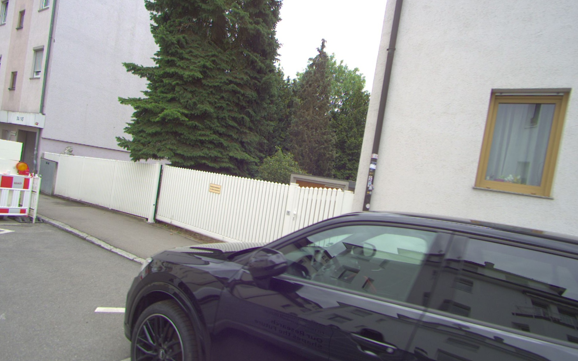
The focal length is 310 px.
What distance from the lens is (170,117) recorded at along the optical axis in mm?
8351

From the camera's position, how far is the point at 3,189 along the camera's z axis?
692cm

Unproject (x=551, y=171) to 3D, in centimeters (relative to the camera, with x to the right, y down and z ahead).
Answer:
(342, -11, 406)

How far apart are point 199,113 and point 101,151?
8482mm

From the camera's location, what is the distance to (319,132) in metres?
18.8

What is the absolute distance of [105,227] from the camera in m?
7.48

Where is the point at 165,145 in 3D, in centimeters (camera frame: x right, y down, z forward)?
(-354, -98, 888)

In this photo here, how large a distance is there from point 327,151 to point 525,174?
1495cm

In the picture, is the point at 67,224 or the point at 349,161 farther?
the point at 349,161

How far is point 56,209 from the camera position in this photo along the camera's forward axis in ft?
29.6

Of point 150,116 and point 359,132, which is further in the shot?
point 359,132

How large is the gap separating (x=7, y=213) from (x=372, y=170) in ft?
26.2

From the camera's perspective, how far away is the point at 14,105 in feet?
47.4

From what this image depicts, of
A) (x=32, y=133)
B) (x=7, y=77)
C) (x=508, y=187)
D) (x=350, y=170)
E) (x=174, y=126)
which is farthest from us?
(x=350, y=170)

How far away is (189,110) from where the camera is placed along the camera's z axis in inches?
356

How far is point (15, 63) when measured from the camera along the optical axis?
14695 mm

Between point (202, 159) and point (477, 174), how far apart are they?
23.3 feet

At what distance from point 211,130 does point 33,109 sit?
9.58 metres

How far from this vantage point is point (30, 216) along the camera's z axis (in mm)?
7292

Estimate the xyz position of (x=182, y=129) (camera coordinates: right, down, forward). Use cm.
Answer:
(-307, -141, 894)

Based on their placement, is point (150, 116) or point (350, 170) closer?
point (150, 116)

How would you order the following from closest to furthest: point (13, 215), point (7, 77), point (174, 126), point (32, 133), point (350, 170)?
1. point (13, 215)
2. point (174, 126)
3. point (32, 133)
4. point (7, 77)
5. point (350, 170)

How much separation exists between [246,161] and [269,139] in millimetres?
14249
